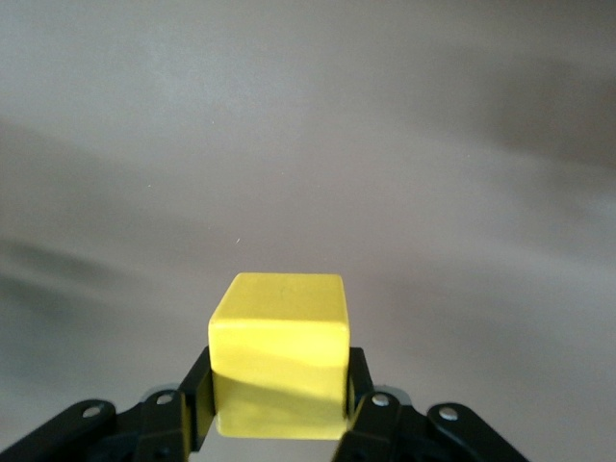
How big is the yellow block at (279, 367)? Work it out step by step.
Real span ~ 6.8 cm
Edge pixels: (279, 273), (279, 437)
Span in the image = 437 - 273 = 164 px
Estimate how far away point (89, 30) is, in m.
0.438
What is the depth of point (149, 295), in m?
0.493
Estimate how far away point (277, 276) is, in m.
0.177
